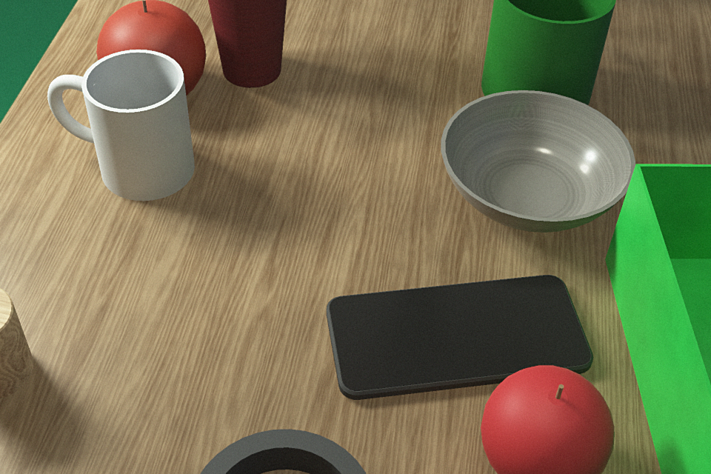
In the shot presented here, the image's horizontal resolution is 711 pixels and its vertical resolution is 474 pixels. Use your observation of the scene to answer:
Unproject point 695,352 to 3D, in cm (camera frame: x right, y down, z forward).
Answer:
(17.6, 6.0, 50.7)

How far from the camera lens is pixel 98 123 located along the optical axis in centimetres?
65.1

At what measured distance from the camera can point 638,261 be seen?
0.60 metres

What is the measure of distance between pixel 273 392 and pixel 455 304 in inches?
5.12

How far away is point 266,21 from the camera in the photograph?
734mm

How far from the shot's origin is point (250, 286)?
2.108 feet

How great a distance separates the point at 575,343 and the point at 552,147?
7.04 inches

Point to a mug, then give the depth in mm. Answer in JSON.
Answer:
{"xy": [133, 137], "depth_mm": 650}

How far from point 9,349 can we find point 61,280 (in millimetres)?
91

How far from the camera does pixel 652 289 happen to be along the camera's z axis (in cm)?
57.2

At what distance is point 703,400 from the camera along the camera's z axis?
49.6cm

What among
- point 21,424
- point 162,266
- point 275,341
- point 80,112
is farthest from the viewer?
point 80,112

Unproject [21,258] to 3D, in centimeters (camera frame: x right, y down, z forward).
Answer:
(-22.3, 1.5, 65.3)

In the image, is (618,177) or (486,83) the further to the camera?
(486,83)

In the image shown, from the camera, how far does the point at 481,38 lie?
837 mm

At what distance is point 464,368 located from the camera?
0.59m

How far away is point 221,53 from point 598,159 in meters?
0.30

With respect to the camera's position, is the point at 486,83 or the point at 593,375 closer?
the point at 593,375

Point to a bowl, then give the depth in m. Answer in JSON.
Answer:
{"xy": [537, 160], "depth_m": 0.727}
